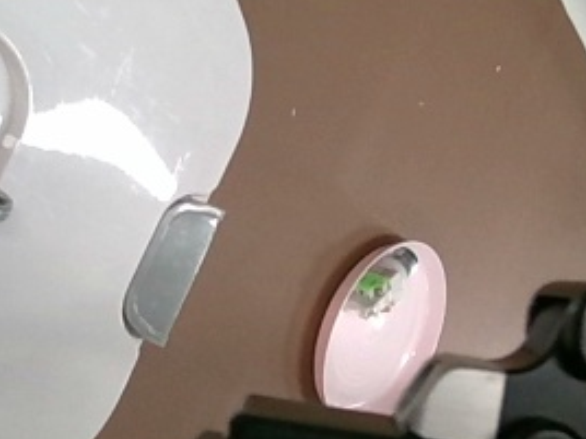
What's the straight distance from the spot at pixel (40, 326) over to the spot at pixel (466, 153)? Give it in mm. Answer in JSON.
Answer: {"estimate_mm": 574}
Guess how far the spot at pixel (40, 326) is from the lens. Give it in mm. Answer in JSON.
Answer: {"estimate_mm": 316}
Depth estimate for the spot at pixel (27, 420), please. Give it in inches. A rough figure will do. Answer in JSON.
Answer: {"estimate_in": 13}
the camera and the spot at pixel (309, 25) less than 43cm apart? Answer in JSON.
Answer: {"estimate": false}
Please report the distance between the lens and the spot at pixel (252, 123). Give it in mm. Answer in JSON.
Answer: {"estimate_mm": 589}
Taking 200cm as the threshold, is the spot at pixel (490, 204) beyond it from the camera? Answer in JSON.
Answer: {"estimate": false}
